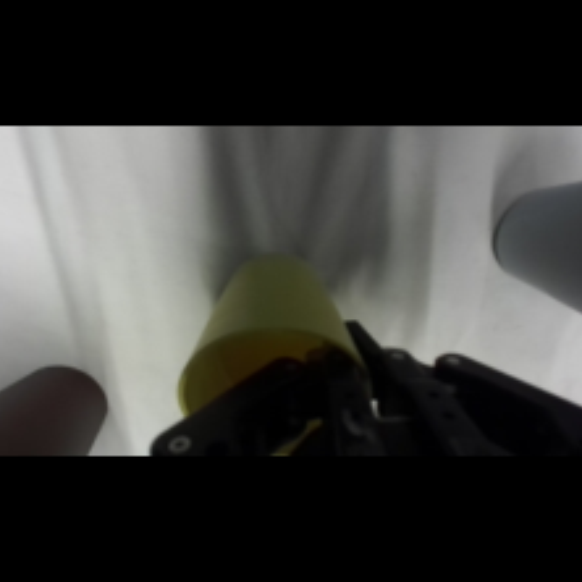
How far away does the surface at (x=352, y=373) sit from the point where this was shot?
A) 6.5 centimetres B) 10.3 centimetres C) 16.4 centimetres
B

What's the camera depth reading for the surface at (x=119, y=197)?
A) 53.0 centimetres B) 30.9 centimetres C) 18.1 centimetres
C

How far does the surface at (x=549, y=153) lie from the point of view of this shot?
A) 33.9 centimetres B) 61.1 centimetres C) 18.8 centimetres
C

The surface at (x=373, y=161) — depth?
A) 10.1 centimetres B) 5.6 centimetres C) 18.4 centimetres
C

